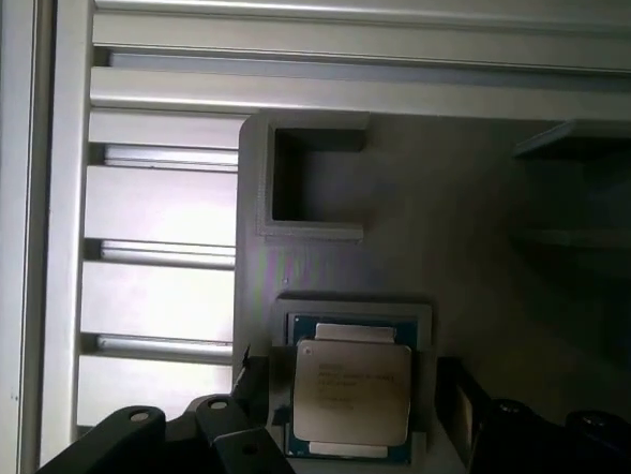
| depth of the spot at (152,291) | 17.6 centimeters |
| Euclidean distance the spot at (152,291) to the spot at (193,370) | 3.7 centimeters |
| further back: the spot at (220,432) or the spot at (529,335) | The spot at (529,335) |
| the spot at (465,116) z-depth | 16.7 centimeters |
| sensor-to-spot at (627,218) distance | 13.7 centimeters |
| sensor-to-spot at (193,370) distance | 17.6 centimeters |
